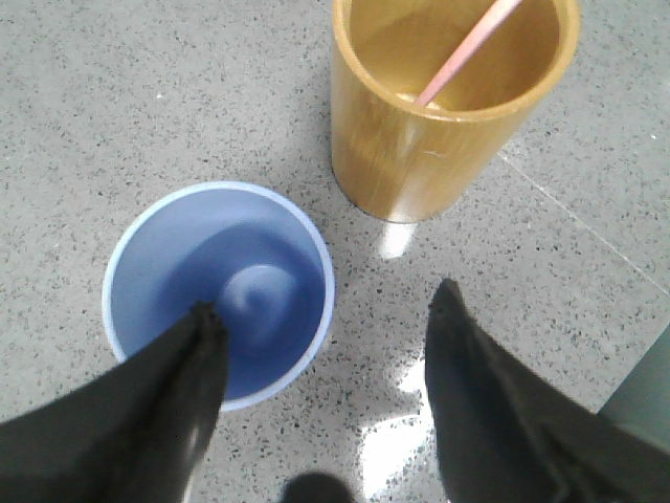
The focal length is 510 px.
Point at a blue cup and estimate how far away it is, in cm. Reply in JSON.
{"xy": [231, 245], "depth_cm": 23.8}
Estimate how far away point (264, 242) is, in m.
0.242
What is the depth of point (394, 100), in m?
0.163
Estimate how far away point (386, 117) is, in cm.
17.2
